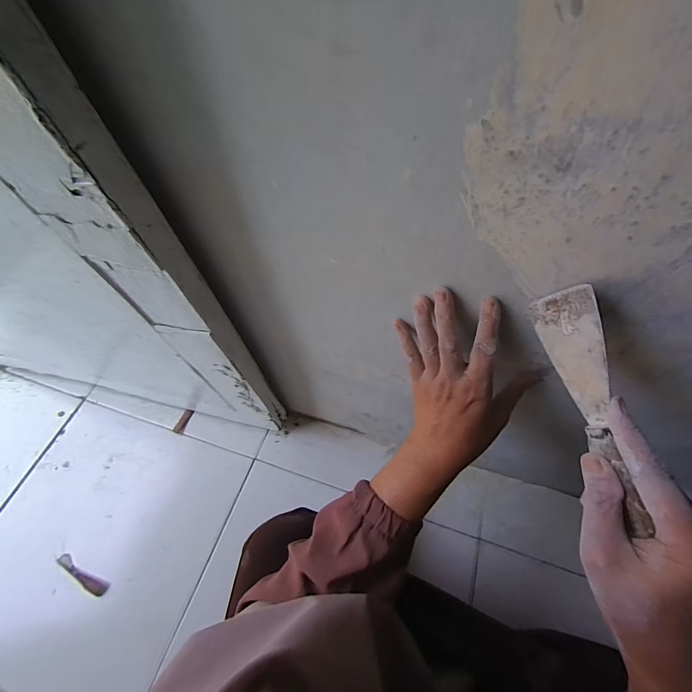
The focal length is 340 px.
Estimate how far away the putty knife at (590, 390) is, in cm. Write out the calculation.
Opposite edges: (572, 287), (636, 539)
Real size parallel to the image plane ≈ 16.5 cm
Apparent size = √((636 − 572)² + (539 − 287)²) = 260 px
Depth = focal length × real size ÷ apparent size = 340 × 16.5 ÷ 260 = 21.6 cm
